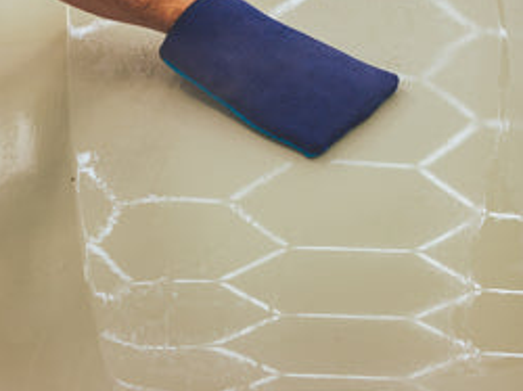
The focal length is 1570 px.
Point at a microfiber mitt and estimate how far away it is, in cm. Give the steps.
Location: (273, 74)
Endpoints: (172, 28), (367, 116)
Size in the image = √((367 - 172)² + (116 - 28)²) = 214 px
Actual size ≈ 21.0 cm
Distance = focal length × actual size / size in the image = 1570 × 21.0 / 214 = 154.1 cm
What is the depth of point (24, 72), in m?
1.568
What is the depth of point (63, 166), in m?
1.456
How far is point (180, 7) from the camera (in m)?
1.612
